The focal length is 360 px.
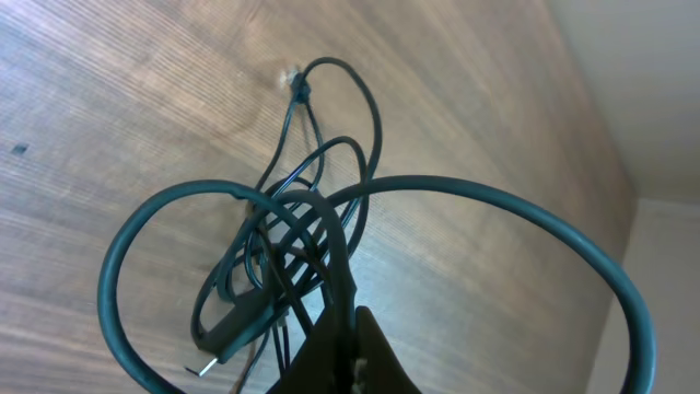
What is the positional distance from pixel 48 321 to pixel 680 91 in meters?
0.761

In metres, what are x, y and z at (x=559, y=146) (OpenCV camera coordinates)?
(0.317, -0.078, 0.534)

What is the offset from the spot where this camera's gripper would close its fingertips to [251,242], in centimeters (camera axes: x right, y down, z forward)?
(-6.8, -0.3, 14.9)

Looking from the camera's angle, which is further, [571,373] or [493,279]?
[571,373]

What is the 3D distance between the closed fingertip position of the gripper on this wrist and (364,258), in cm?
22.8

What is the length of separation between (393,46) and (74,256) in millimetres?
280

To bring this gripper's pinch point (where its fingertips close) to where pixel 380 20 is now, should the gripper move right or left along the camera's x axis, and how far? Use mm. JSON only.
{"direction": "right", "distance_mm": 26}

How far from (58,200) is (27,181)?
0.016m

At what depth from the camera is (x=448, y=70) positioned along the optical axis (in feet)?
1.190

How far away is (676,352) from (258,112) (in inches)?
34.70

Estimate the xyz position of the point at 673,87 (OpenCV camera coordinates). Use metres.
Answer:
(0.473, -0.162, 0.515)

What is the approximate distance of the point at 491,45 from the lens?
1.323 ft

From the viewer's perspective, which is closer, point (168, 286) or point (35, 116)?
point (35, 116)

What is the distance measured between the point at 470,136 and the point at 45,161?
0.368 metres

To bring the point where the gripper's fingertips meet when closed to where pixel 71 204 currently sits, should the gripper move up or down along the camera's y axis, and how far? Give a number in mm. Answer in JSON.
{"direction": "up", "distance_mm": 30}

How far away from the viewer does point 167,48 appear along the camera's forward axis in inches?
8.24

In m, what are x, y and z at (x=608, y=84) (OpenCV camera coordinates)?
(0.409, -0.179, 0.557)

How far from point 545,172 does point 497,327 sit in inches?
9.16

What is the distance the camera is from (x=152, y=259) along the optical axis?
0.712 feet

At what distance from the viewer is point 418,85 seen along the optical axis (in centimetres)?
33.9

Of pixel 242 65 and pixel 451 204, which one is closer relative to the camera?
pixel 242 65

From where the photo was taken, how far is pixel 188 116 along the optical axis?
22.0 cm

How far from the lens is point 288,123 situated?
0.856 ft

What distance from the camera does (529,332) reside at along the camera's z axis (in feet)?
1.780

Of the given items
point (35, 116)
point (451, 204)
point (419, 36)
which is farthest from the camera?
point (451, 204)

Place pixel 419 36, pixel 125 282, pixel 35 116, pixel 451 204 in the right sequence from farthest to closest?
1. pixel 451 204
2. pixel 419 36
3. pixel 125 282
4. pixel 35 116

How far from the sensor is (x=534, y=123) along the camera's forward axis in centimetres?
47.9
